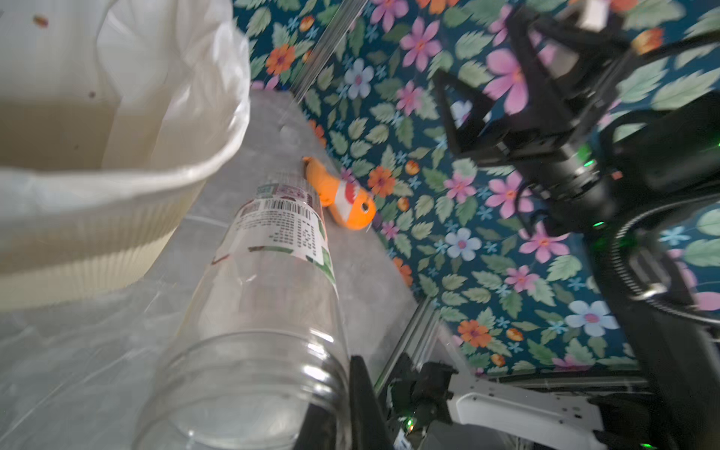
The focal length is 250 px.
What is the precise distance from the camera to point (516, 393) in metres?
0.384

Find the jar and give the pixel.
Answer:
(273, 288)

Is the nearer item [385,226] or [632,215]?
[632,215]

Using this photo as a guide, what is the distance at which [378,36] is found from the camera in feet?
2.005

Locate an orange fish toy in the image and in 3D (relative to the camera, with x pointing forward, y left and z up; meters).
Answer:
(343,203), at (0.608, 0.011, 0.053)

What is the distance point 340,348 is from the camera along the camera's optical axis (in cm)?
8.7

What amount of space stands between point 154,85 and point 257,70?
43.4cm

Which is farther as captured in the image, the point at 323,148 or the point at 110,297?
the point at 323,148

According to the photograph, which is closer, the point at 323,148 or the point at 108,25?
the point at 108,25

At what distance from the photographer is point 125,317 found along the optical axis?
327mm

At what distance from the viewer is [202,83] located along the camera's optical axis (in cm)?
20.7

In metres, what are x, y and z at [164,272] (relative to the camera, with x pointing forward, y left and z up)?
(0.375, 0.273, -0.064)

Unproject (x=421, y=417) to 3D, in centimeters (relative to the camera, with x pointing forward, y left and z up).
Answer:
(44.1, -13.0, -31.5)

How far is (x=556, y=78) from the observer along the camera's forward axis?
17.6cm

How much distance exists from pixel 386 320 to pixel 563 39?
58.9 cm

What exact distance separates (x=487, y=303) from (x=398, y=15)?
0.716 metres

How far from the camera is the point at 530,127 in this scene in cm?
20.6

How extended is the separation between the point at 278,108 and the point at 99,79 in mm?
489

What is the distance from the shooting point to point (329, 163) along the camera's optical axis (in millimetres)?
765
